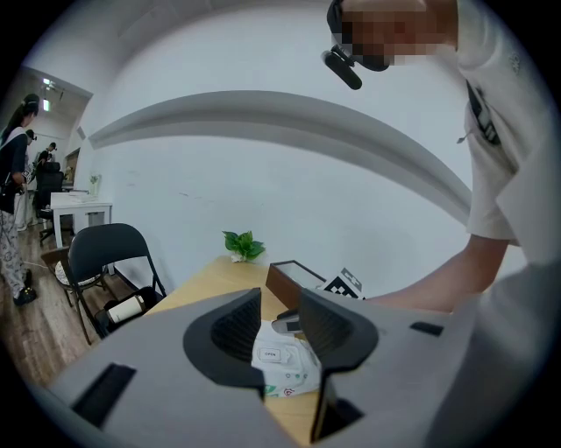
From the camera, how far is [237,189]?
24.79 inches

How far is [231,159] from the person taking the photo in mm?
616

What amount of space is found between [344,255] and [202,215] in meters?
0.781

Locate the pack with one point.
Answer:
(283,360)

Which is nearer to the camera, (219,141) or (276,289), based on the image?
(276,289)

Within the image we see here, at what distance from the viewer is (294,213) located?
0.618 meters

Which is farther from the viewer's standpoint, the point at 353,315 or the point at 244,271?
the point at 244,271

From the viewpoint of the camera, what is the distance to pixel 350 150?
559 mm

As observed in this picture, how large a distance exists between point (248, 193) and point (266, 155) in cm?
20.8

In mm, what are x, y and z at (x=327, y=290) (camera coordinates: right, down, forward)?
(81, 116, 208)

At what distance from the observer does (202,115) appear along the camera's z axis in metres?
0.601

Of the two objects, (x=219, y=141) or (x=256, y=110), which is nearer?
(x=256, y=110)

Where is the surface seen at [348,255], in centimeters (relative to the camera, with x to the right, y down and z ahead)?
(34.4, 16.6, 61.8)

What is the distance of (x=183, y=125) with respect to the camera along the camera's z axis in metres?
0.618

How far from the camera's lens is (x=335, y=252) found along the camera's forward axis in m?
0.621

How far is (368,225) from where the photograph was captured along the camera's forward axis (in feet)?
1.942

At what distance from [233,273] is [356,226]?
0.608 metres

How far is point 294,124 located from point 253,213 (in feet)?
1.615
